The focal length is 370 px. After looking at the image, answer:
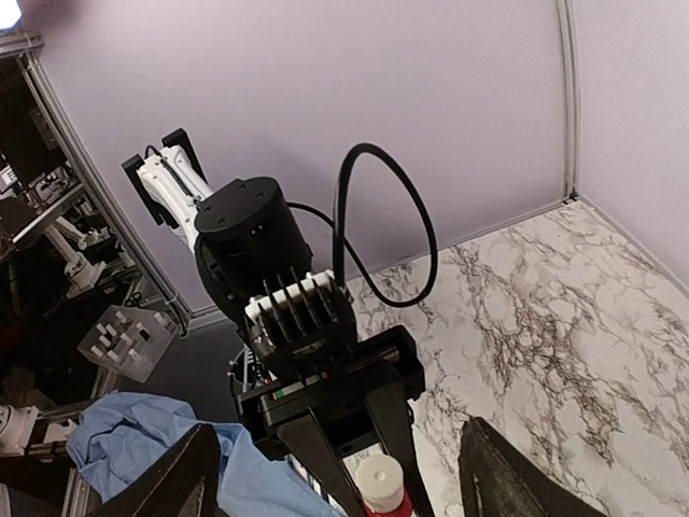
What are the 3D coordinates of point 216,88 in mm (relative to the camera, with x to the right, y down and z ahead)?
(-211, -297, 596)

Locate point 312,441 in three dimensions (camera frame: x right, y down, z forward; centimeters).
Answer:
(-1.0, 8.6, 15.9)

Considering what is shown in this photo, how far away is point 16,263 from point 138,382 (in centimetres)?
315.9

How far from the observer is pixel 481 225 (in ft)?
2.772

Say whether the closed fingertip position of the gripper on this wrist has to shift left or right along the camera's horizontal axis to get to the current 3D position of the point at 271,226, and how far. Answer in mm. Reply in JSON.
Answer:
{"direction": "left", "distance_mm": 37}

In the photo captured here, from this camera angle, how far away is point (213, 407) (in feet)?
2.079

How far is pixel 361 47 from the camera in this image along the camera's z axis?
0.596 metres

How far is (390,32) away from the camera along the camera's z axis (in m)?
0.587

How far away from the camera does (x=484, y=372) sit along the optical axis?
0.533m

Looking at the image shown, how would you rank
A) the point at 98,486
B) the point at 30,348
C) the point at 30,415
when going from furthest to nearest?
1. the point at 30,348
2. the point at 30,415
3. the point at 98,486

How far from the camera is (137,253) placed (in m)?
0.744

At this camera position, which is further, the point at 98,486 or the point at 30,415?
the point at 30,415

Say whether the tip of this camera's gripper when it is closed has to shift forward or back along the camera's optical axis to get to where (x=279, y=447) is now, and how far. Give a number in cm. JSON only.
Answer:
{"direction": "forward", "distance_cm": 9.1}

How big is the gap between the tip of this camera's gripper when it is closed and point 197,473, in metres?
0.039

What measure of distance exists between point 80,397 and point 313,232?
7.408 ft

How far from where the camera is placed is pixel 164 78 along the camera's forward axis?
567mm

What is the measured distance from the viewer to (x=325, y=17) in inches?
21.93

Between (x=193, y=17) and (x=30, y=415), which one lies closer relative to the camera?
(x=193, y=17)

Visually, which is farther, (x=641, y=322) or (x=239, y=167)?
(x=239, y=167)

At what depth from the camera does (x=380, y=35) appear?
586 mm

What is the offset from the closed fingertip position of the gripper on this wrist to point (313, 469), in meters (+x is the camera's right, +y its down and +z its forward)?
(-0.011, 0.046, 0.058)

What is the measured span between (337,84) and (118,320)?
787 millimetres

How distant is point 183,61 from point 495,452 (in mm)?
692

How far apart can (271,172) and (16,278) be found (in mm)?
3386

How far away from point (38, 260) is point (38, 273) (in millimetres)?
154

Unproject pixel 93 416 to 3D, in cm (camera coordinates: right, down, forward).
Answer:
(-49.2, 32.6, 59.6)

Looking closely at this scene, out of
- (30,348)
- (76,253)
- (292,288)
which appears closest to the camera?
(292,288)
